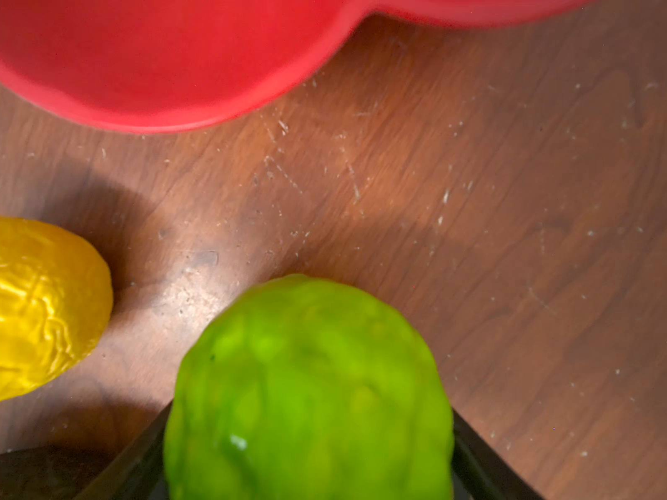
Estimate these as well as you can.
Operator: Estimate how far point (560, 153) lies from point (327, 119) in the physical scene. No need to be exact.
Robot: approx. 9 centimetres
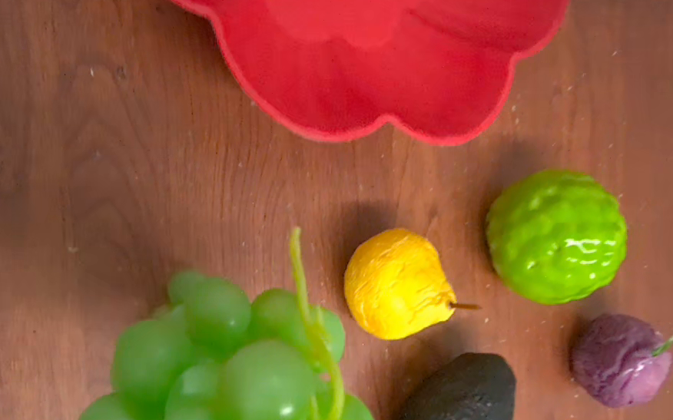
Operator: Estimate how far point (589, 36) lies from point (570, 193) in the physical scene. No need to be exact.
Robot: approx. 15 centimetres
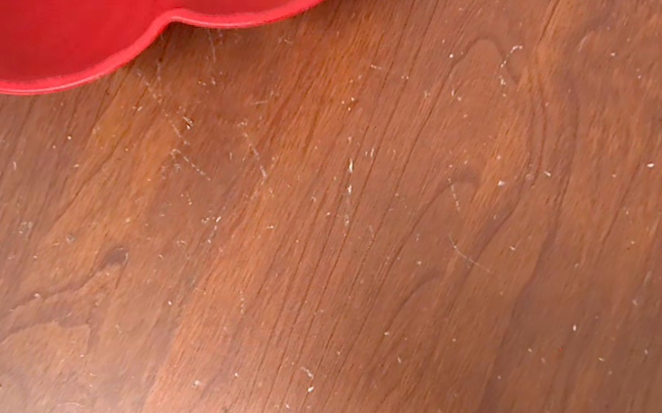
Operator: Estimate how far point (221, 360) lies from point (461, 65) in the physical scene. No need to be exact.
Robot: approx. 14 centimetres
